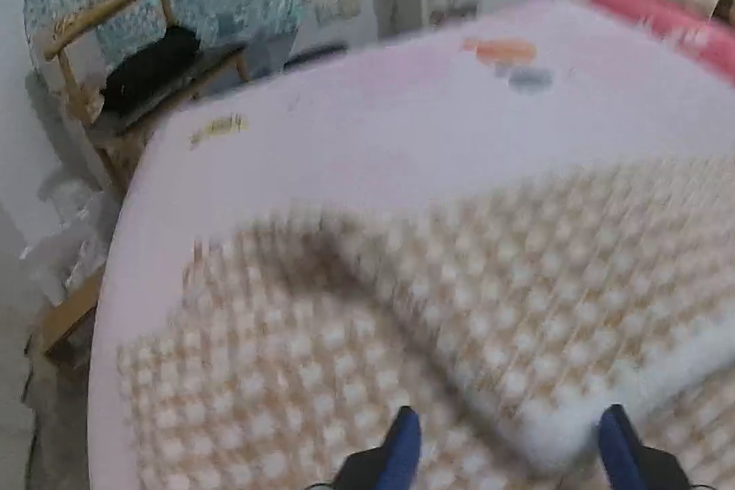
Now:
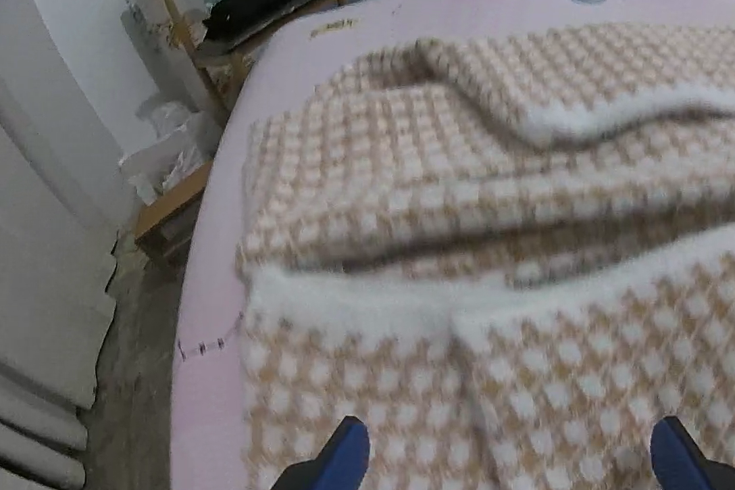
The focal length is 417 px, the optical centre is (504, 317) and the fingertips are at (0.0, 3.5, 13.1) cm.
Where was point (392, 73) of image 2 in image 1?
[291, 260]
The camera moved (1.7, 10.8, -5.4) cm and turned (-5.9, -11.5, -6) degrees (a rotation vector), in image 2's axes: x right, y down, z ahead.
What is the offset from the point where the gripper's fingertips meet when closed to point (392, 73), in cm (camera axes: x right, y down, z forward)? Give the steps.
Match in image 1: (291, 260)
Lens distortion: too large to triangulate
Depth: about 22.5 cm
Right of the camera: about -7.1 cm
Down from the camera: about -15.5 cm
From the fingertips = (right, down, depth) - fingertips = (-7.1, -15.5, 22.5) - (0.0, 3.5, 13.1) = (-7.1, -19.0, 9.4) cm
If I closed now, would that point be between the fingertips? no
